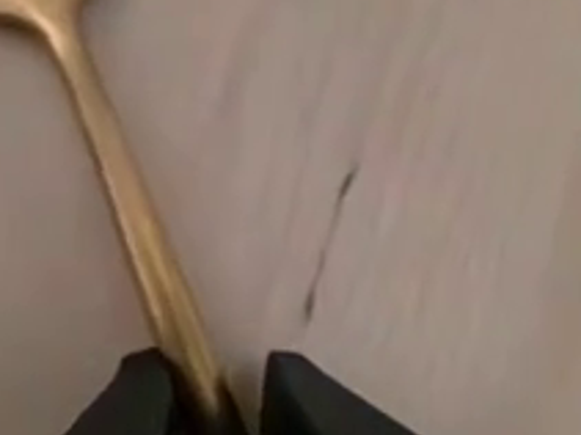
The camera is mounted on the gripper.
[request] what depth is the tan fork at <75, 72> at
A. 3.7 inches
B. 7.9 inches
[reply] A
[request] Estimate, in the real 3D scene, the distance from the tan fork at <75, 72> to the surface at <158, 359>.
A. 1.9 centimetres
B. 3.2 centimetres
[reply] B
